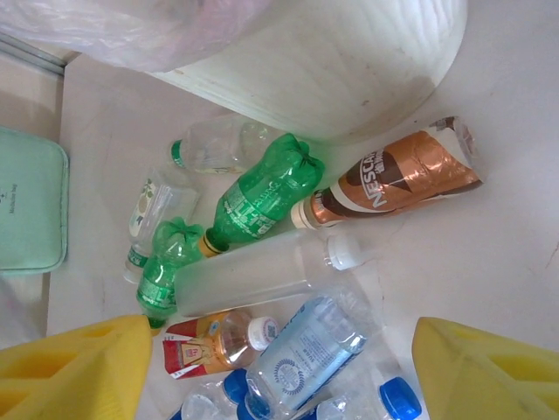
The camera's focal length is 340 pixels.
**Question:** A point further along the ray from the green bottle at [175, 240] past the white cap at [346, 254] lies on which side of the white cap at [346, 254], left or right?
**Answer:** right

**Question:** Does nudging the green bottle at [175, 240] on its left side, as the camera sees it, move it closer or farther, relative to the white cap at [346, 254]?
**Answer:** closer

